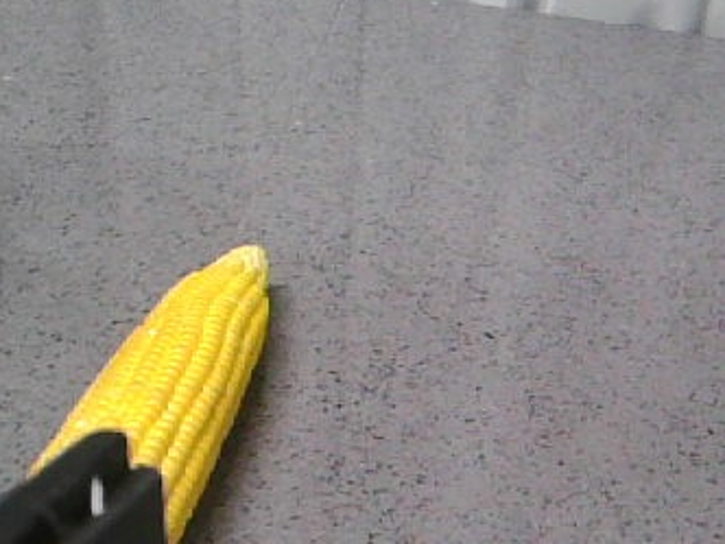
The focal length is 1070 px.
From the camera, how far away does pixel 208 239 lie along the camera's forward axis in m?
0.513

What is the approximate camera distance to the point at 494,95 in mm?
646

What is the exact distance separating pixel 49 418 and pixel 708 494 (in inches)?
9.75

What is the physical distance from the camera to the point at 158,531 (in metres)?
0.119

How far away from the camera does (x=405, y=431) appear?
42.1 cm

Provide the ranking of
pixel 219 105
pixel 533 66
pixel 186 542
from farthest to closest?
1. pixel 533 66
2. pixel 219 105
3. pixel 186 542

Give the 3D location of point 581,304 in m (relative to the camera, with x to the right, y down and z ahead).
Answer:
(0.101, 0.015, 0.489)

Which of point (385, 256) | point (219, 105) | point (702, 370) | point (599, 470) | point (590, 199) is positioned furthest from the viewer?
point (219, 105)

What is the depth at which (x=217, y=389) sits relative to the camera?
1.247ft

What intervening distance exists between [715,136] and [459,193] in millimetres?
180

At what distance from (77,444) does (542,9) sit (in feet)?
2.284

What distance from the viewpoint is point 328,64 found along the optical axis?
664 mm

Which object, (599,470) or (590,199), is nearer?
(599,470)

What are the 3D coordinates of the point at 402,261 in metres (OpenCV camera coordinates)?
(0.019, -0.005, 0.508)

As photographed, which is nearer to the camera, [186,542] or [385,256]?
[186,542]

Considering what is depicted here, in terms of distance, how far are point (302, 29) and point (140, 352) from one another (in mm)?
370

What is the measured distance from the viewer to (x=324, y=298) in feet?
1.585

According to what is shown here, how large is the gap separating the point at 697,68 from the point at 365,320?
0.356m

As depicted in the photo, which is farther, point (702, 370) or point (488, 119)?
point (488, 119)

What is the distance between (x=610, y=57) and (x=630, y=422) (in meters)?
0.344

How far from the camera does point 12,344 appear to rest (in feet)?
1.472

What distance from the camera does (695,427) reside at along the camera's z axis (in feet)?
1.411

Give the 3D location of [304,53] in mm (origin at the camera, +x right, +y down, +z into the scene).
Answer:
(-36, -136, 672)
